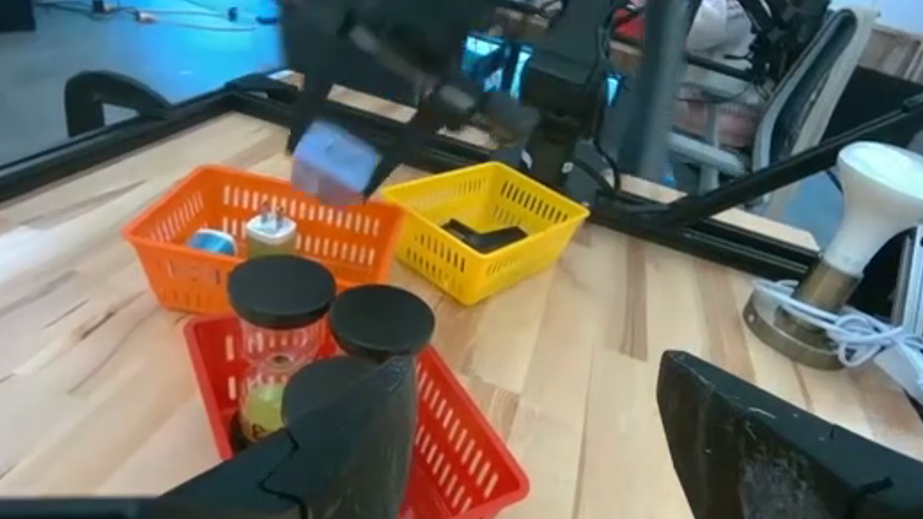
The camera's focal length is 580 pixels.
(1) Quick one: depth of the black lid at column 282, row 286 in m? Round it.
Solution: Depth: 0.25 meters.
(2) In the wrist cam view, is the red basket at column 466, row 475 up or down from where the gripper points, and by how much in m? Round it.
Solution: You need 0.13 meters down.
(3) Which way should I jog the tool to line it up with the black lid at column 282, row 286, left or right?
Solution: The black lid at column 282, row 286? left.
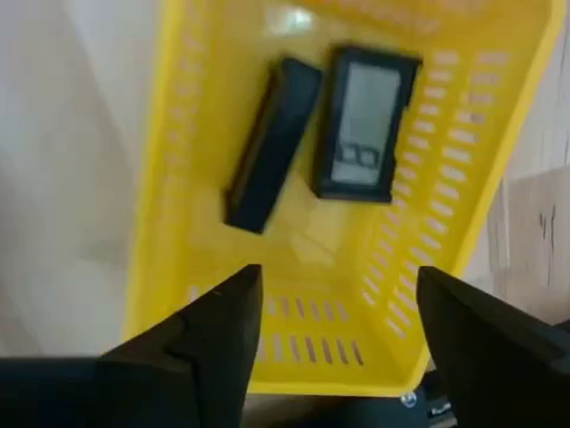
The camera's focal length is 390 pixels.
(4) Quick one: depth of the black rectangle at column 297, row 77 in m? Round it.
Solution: Depth: 0.13 meters.
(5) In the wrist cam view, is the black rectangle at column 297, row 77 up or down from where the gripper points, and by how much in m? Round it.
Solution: You need 0.05 meters up.
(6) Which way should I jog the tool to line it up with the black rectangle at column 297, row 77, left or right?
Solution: The black rectangle at column 297, row 77? left.
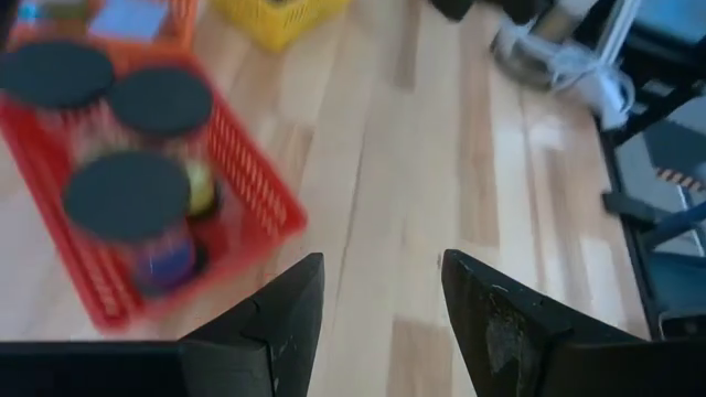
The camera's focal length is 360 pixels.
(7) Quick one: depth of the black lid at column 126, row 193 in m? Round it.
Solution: Depth: 0.14 meters.
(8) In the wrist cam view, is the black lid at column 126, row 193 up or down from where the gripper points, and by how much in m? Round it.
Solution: You need 0.01 meters up.
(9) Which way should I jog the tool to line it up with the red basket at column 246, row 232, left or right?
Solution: The red basket at column 246, row 232? left.
